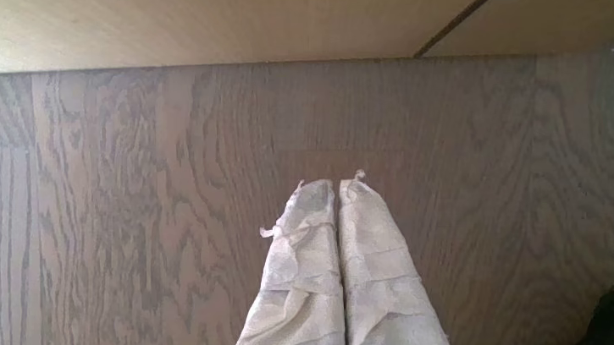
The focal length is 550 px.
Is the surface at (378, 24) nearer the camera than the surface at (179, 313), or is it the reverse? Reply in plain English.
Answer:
Going with the surface at (378, 24).
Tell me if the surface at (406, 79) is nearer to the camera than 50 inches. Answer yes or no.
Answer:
yes
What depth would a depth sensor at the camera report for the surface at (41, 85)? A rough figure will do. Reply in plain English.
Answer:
Around 22 inches.
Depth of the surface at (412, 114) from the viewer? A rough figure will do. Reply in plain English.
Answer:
22 inches from the camera.
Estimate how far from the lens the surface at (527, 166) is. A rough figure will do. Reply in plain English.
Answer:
Looks like 22 inches.
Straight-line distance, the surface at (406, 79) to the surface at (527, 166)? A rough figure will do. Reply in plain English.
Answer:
~6 inches
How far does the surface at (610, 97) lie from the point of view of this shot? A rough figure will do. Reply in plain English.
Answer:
22 inches, roughly.
